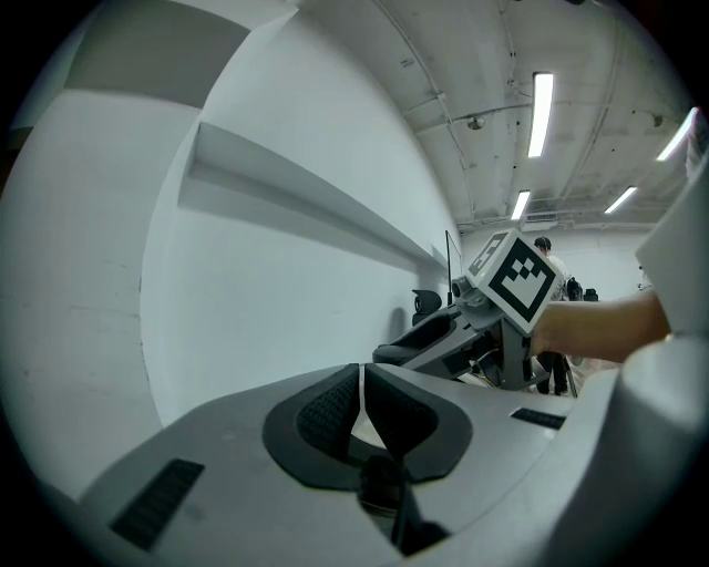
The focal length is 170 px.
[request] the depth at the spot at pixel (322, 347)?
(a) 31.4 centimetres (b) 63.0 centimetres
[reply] (b)
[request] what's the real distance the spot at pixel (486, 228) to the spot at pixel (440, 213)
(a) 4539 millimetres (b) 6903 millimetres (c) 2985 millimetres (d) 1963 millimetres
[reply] (c)
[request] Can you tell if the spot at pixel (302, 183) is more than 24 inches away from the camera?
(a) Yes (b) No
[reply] (b)
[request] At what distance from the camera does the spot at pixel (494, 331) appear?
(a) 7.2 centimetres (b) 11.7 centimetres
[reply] (b)
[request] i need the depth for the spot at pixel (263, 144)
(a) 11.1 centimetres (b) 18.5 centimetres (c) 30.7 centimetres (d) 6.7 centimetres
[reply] (c)
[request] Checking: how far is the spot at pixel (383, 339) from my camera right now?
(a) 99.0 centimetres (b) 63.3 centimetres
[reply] (a)
